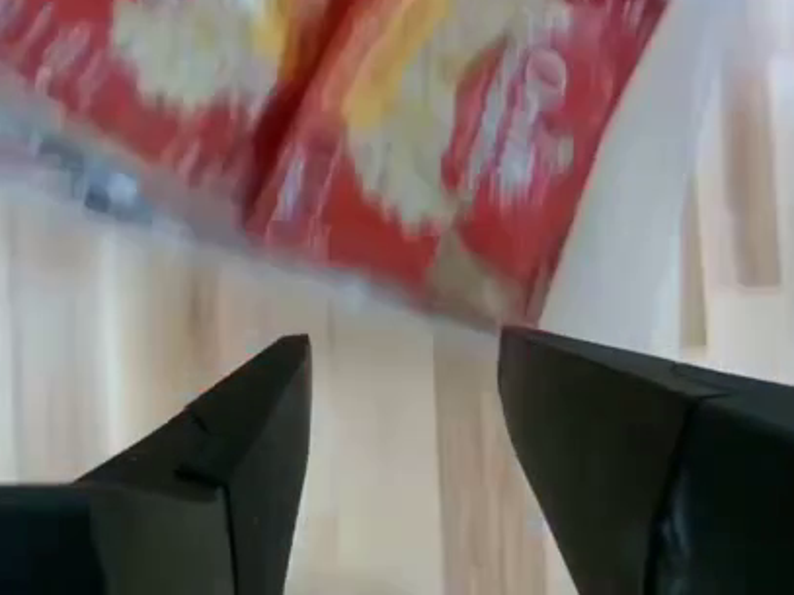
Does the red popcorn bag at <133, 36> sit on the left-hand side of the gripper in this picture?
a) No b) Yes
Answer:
b)
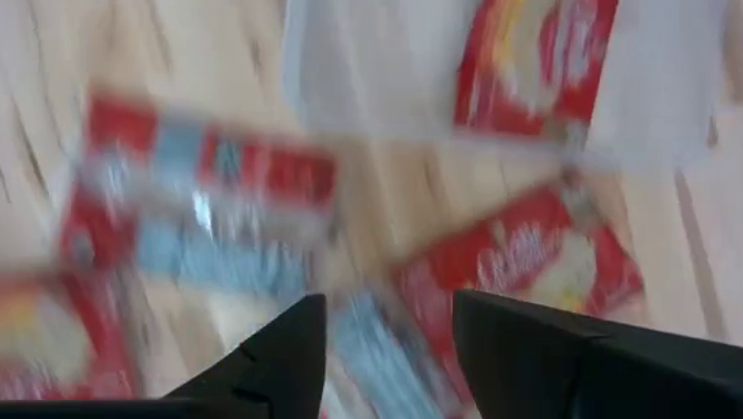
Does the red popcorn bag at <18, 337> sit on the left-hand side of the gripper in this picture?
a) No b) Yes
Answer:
b)
